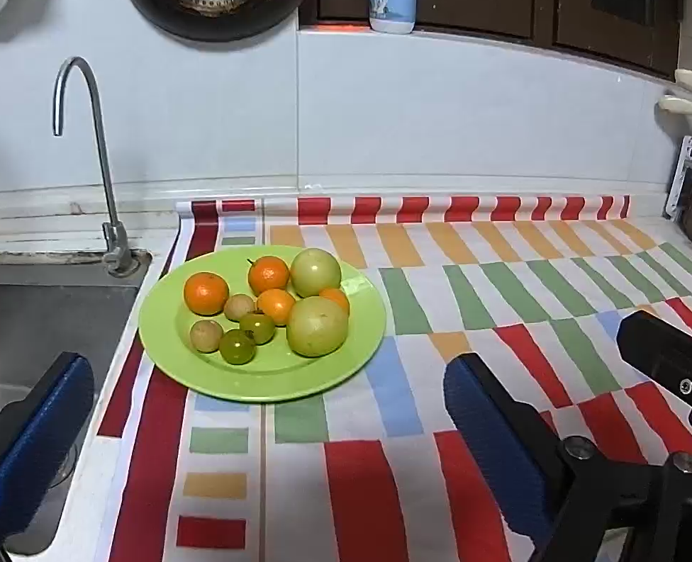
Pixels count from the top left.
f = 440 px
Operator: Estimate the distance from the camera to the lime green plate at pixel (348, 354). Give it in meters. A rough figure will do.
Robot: 0.35
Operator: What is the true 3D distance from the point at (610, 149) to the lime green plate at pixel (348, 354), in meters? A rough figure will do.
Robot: 0.59
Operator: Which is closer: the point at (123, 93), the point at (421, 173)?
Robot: point at (123, 93)
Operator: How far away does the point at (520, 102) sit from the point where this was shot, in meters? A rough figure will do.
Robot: 0.54
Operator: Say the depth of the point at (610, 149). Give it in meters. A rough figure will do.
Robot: 0.61
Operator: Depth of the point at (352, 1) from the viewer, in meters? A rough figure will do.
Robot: 0.49
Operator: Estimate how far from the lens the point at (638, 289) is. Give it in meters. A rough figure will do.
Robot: 0.48
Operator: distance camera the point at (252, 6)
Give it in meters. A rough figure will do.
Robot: 0.39
